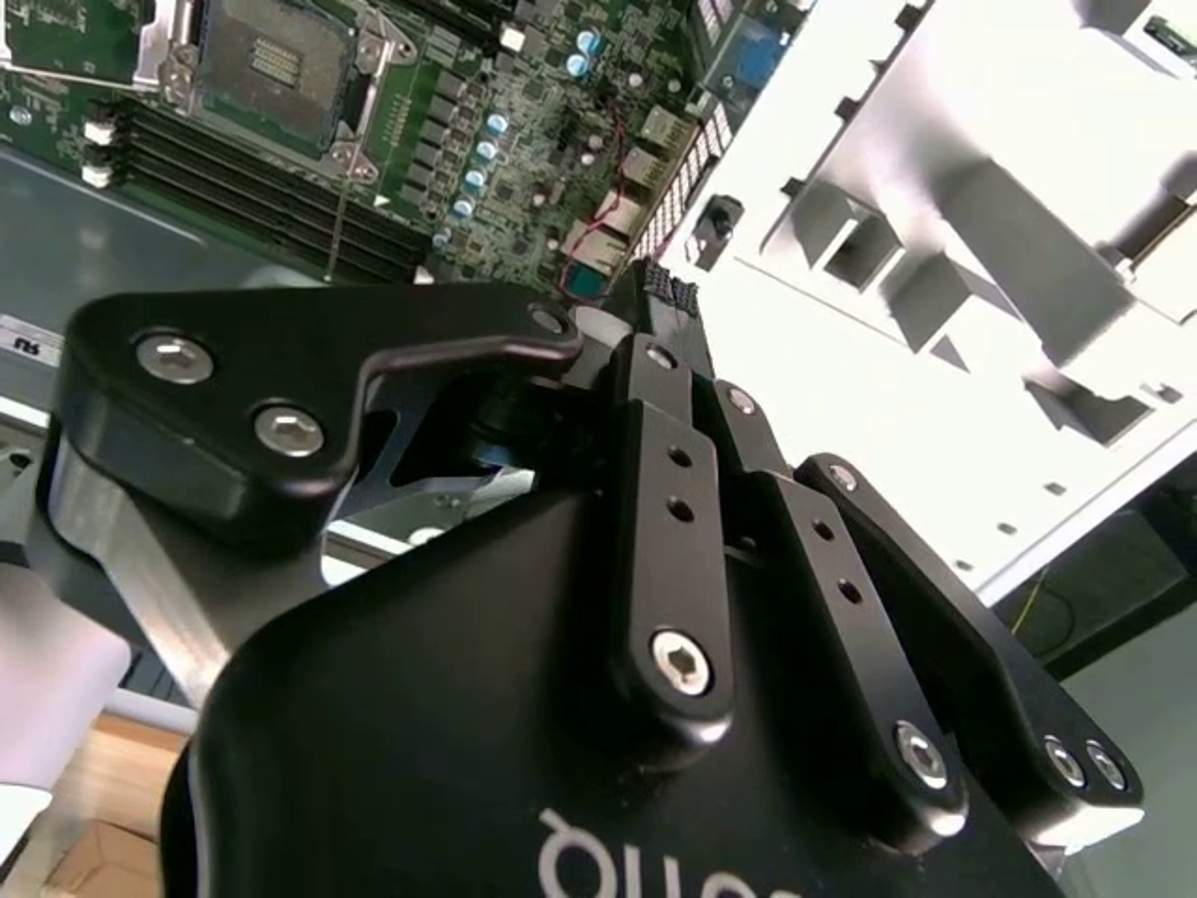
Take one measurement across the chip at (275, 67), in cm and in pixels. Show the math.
Actual size ≈ 5.9 cm
Endpoints: (201, 49), (344, 85)
Size in pixels = √((344 - 201)² + (85 - 49)²) = 147 px
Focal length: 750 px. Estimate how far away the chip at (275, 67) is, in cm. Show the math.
Depth = focal length · actual size / size in pixels = 750 · 5.9 / 147 = 30.1 cm
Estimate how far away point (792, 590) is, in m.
0.094
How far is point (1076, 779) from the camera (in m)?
0.088
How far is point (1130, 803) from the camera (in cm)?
8.9
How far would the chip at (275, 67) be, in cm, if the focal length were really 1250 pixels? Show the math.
Depth = focal length · actual size / size in pixels = 1250 · 5.9 / 147 = 50.2 cm
